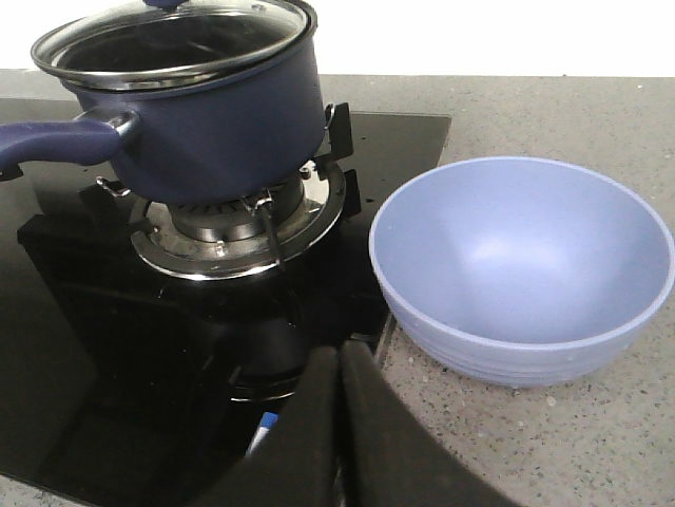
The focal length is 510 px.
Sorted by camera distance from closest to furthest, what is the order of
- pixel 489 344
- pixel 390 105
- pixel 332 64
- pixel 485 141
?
pixel 489 344 → pixel 485 141 → pixel 390 105 → pixel 332 64

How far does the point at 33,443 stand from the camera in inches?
11.49

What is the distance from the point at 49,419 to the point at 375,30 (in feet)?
1.612

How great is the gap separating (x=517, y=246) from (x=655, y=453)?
13.9 cm

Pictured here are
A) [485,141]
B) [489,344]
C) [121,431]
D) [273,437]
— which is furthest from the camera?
[485,141]

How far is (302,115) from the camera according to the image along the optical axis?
342mm

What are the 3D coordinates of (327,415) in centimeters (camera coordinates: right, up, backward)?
(-0.2, -2.8, -8.4)

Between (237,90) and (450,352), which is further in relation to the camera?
(237,90)

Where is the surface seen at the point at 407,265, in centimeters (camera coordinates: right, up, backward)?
(4.1, -1.4, -31.7)

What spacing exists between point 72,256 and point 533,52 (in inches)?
19.50

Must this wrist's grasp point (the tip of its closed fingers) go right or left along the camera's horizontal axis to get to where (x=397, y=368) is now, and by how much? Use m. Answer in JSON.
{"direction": "right", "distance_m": 0.032}

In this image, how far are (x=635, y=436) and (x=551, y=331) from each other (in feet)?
0.224

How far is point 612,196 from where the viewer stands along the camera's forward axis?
0.295m

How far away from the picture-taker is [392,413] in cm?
8.4

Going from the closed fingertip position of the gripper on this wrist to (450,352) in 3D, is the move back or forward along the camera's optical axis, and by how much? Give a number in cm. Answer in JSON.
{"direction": "forward", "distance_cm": 12.4}

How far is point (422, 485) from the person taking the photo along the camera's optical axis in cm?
6.4

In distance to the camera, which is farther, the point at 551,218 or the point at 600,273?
the point at 551,218

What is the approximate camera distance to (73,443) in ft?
0.946

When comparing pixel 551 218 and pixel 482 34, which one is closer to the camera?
pixel 551 218

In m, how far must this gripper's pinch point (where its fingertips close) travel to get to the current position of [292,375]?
0.196

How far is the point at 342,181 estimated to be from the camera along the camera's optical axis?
436 mm

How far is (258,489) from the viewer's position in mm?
64

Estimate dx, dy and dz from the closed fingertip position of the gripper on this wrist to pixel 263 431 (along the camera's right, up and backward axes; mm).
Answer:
(-43, -69, -161)

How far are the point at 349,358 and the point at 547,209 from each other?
0.862ft

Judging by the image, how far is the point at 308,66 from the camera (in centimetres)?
33.7

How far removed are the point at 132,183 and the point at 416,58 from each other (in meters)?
0.379

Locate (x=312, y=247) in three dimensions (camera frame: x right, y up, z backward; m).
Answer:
(-0.022, -0.004, -0.388)
